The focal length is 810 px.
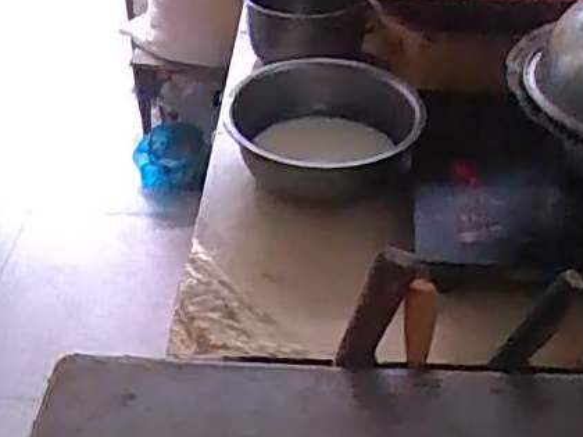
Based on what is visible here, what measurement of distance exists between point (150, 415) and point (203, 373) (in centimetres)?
5.8

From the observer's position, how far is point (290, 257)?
77.9 centimetres

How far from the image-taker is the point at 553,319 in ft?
2.128

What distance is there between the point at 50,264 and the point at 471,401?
5.824 feet

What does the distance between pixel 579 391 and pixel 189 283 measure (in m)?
0.350

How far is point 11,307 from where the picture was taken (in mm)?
2040

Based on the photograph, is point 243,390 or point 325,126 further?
point 325,126

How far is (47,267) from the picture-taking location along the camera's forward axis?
86.89 inches

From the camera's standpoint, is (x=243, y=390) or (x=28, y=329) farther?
(x=28, y=329)

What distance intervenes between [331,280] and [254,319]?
78 millimetres

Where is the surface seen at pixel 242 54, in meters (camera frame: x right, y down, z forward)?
(-0.069, -0.228, 1.136)

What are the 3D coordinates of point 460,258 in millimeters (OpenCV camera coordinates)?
(146, 35, 707)

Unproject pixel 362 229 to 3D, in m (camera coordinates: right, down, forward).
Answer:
(0.070, 0.011, 0.800)

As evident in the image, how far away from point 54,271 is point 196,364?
5.211 ft

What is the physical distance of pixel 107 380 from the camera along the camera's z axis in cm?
64.9

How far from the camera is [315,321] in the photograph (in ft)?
2.327

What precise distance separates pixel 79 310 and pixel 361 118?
130.6 centimetres

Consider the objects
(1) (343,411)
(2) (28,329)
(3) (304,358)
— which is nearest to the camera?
(1) (343,411)

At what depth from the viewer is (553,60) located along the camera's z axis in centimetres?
73.8

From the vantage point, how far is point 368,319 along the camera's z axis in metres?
0.671

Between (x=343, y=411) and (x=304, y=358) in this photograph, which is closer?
(x=343, y=411)

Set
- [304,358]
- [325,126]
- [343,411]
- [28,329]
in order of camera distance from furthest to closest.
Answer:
[28,329], [325,126], [304,358], [343,411]

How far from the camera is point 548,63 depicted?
74.3 cm
